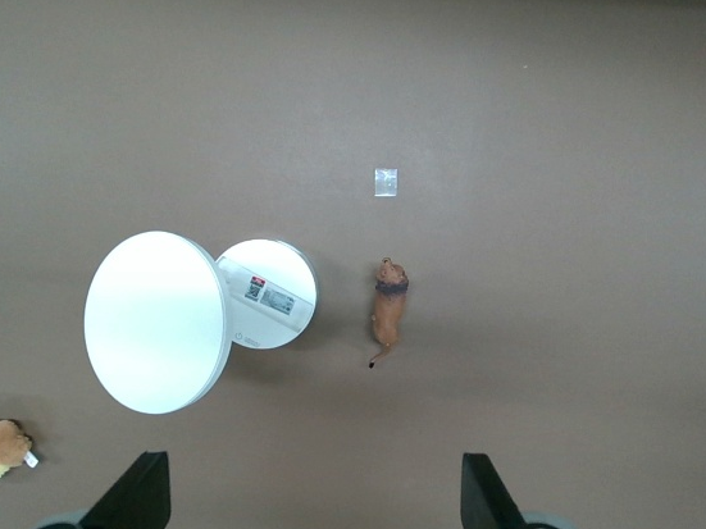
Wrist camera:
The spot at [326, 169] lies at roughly 546 millimetres from the camera.
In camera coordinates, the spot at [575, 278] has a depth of 556 millimetres.
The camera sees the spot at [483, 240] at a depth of 553 millimetres.
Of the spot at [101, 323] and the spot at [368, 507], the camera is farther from the spot at [368, 507].
